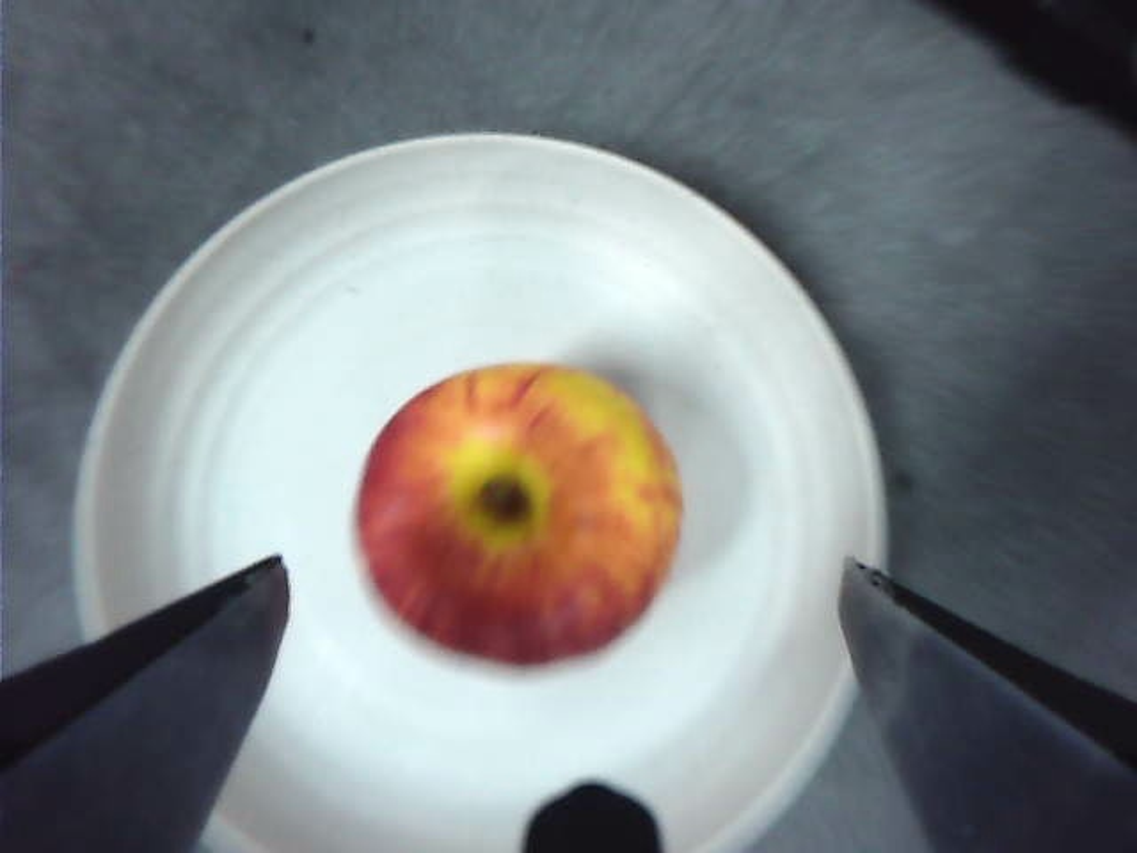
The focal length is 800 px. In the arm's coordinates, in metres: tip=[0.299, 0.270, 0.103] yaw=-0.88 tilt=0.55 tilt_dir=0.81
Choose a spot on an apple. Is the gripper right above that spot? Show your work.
Apple: pixel (517, 512)
Spot straight below the gripper: (588, 577)
Error right in the image ~ -0.013 m
Error up in the image ~ 0.012 m
Image right, in the arm's axes = (cos(yaw), sin(yaw)) = (cos(-0.88), sin(-0.88)) = (0.637, -0.771)
Image up, in the arm's axes = (-sin(yaw), cos(yaw)) = (0.771, 0.637)
Move = error right * image right + error up * image up = -0.013 * (0.637, -0.771) + 0.012 * (0.771, 0.637) = (0.001, 0.018) m
Goal = tip + move = (0.299, 0.270) + (0.001, 0.018) = (0.300, 0.288) m
Length of the move = sqrt(0.001**2 + 0.018**2) = 0.018 m
Lined up (within 0.02 m)? 0.018 < 0.02, so yes
